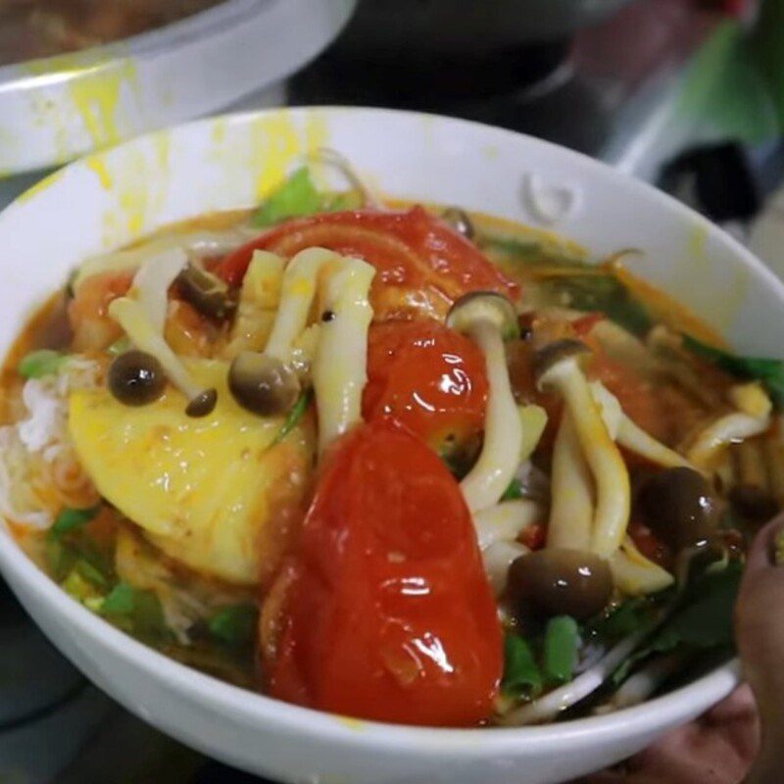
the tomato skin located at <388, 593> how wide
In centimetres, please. I'd say 4 cm.
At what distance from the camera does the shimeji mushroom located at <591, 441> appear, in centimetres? The shimeji mushroom located at <591, 441> sits about 37 cm away.
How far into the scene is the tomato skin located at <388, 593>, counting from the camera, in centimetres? Roughly 32 cm from the viewpoint.
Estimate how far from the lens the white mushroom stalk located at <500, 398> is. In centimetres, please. Approximately 37 cm.
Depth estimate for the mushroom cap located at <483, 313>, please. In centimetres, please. Depth: 38 cm.
